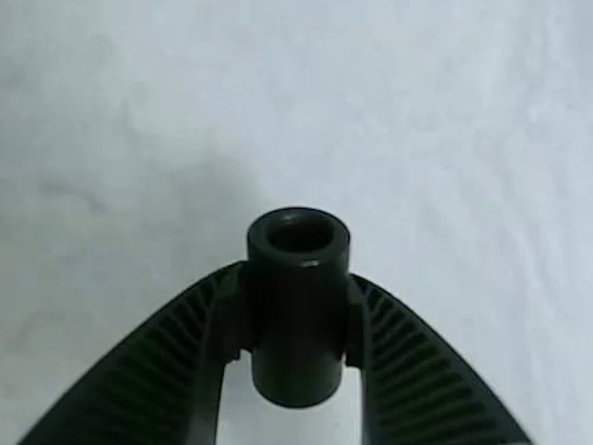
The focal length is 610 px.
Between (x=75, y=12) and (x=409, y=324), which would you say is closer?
(x=409, y=324)

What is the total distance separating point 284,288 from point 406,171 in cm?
5.0

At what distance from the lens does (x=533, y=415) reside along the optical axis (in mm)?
151

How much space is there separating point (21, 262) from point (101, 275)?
20mm

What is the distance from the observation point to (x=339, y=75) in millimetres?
149

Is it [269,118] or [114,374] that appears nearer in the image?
[114,374]

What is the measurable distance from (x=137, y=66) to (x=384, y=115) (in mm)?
62

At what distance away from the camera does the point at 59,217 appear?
15.5 centimetres

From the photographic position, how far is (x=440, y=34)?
147 mm

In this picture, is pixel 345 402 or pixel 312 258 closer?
pixel 312 258

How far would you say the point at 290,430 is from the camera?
155 millimetres

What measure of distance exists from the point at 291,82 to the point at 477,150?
4.8 centimetres

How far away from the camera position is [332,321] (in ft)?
0.409

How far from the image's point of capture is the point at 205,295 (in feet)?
0.409

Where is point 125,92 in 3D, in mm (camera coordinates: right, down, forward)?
(-42, -32, 153)

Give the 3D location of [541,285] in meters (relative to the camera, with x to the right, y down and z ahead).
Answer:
(0.060, 0.015, 0.149)

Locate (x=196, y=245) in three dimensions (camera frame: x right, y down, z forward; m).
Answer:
(-0.025, 0.006, 0.153)

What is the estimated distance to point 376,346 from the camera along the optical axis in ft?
0.358

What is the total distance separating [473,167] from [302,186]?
0.042m

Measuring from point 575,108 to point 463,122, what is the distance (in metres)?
0.027

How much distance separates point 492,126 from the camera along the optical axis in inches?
5.80
